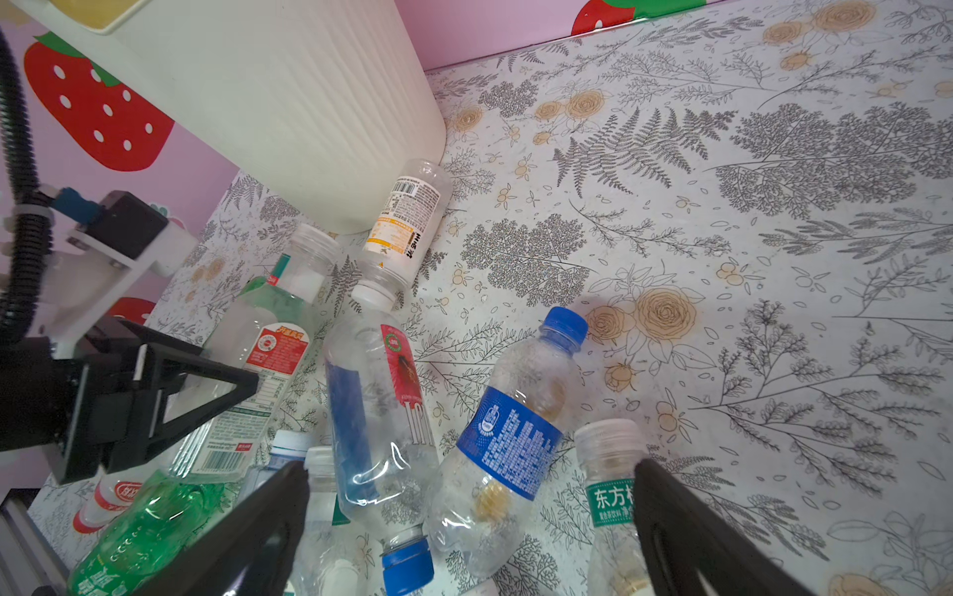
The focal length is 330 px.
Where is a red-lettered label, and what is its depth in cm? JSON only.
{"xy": [405, 379], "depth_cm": 25.7}
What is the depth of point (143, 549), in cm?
29.2
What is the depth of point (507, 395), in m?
0.210
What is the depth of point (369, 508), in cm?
21.3
